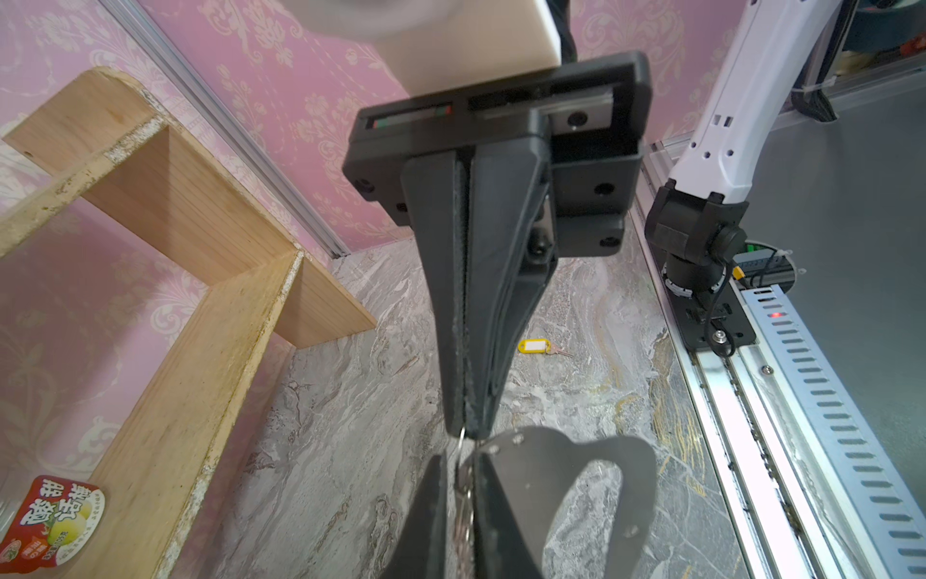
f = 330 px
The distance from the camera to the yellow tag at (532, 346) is 49 cm.
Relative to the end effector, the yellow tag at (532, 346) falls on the right.
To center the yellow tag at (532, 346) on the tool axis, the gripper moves 11 cm right and 21 cm down.
